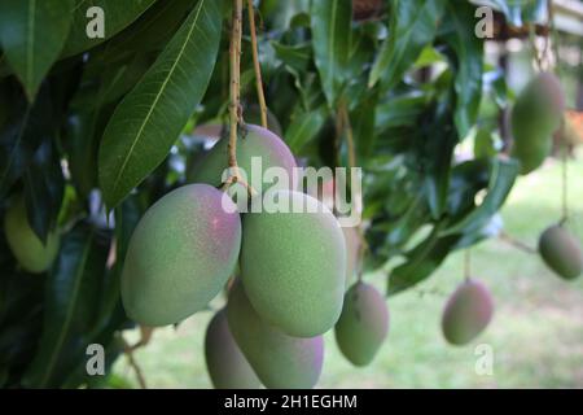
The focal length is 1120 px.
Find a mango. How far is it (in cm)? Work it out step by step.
Pixel: (294, 265)
Opposite edges: (284, 191), (305, 336)
Size in pixels = √((305 − 284)² + (336 − 191)²) = 147 px
Real size ≈ 9.6 cm
Distance from the camera = focal length × real size / size in pixels = 1120 × 9.6 / 147 = 73.1 cm
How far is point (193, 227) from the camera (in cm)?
72.9
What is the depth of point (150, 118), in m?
0.77
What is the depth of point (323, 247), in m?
0.73
